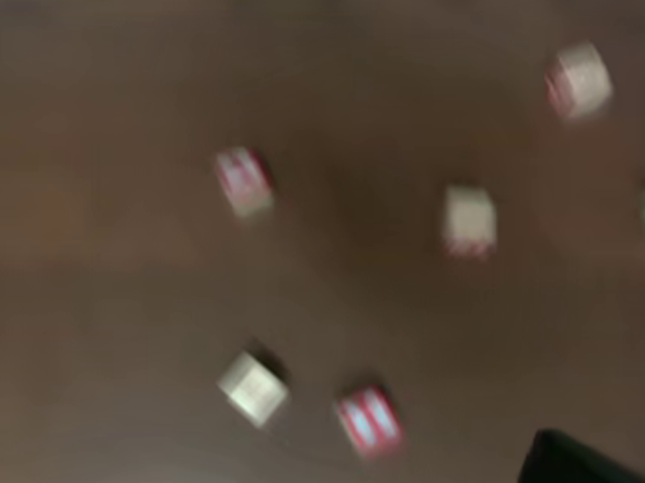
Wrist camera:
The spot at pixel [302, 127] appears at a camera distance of 508 millimetres.
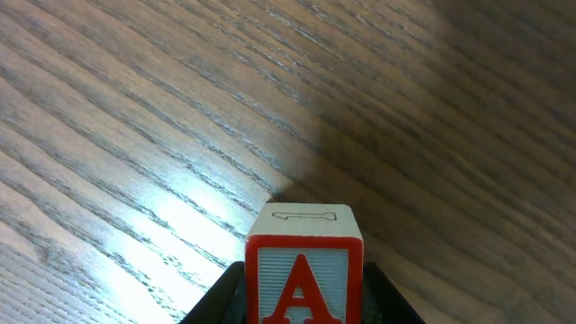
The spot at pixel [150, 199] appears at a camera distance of 114 millimetres.
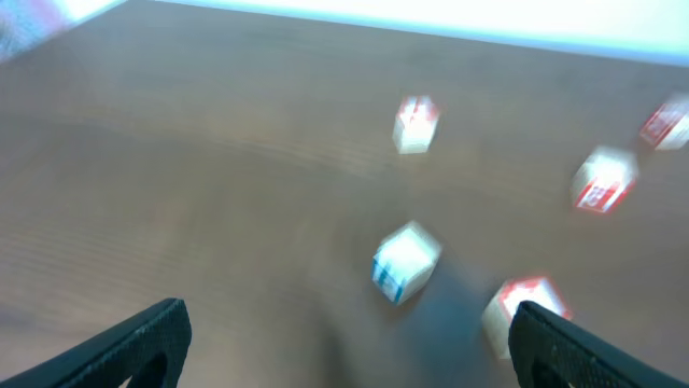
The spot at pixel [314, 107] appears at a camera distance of 402 millimetres.
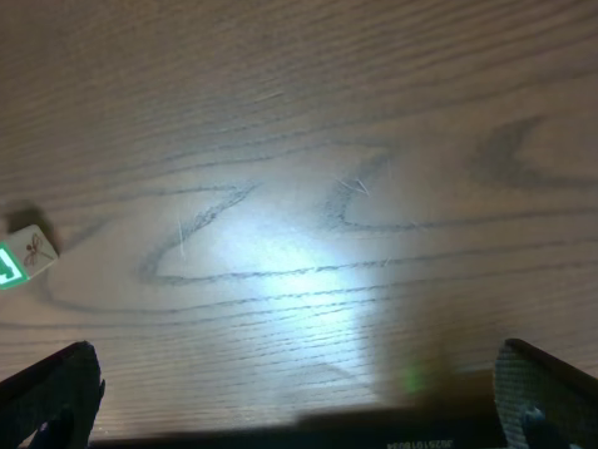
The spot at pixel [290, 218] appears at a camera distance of 255 millimetres.
